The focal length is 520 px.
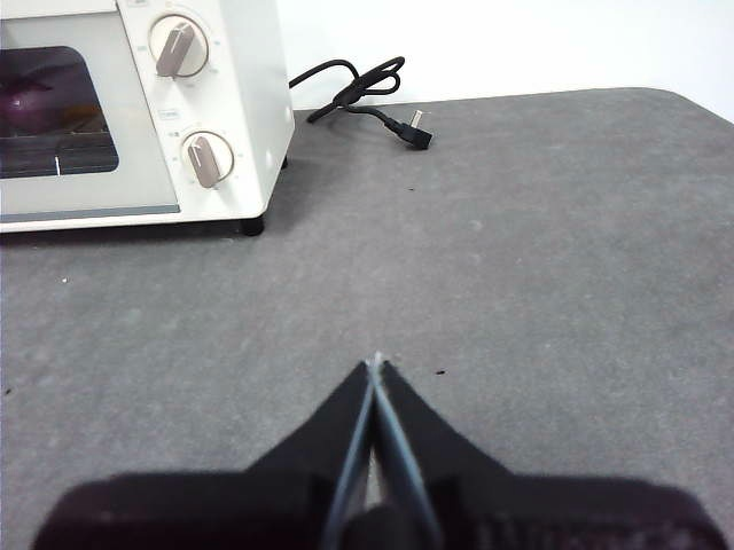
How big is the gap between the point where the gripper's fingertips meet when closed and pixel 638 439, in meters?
0.18

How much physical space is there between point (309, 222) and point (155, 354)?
0.587 ft

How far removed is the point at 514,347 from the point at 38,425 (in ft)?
0.87

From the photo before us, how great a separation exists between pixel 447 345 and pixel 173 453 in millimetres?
159

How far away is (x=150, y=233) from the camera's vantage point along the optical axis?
0.45 metres

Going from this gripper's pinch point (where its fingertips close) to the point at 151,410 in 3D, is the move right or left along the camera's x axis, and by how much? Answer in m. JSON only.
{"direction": "left", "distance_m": 0.121}

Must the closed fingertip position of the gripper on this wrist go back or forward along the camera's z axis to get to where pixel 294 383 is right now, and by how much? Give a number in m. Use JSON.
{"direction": "forward", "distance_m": 0.167}

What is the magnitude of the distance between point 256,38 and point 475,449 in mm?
399

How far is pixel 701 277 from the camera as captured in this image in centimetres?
35.0

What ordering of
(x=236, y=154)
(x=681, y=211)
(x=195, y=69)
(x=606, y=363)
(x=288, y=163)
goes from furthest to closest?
(x=288, y=163), (x=681, y=211), (x=236, y=154), (x=195, y=69), (x=606, y=363)

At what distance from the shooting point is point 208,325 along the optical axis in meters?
0.34

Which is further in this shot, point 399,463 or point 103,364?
point 103,364

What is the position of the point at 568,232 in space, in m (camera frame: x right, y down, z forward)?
(0.152, -0.033, 0.411)

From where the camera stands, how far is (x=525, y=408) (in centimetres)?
26.8

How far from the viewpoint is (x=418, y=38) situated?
2.204 ft

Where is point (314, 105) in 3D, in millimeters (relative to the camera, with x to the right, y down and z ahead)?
(-85, -232, 717)

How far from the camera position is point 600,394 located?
0.27 m

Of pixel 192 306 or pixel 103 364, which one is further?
pixel 192 306

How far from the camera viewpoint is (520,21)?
0.66 metres

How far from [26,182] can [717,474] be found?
1.540 ft

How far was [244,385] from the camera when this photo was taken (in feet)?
0.96

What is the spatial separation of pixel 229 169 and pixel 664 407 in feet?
1.03

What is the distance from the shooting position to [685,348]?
11.66 inches

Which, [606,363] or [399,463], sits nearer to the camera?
[399,463]

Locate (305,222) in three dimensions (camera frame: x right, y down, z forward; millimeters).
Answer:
(-61, -44, 449)

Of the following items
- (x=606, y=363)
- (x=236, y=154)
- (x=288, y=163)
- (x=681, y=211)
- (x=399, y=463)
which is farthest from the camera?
(x=288, y=163)

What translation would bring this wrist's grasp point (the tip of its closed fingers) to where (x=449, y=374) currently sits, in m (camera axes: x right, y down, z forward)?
(0.040, 0.027, 0.167)
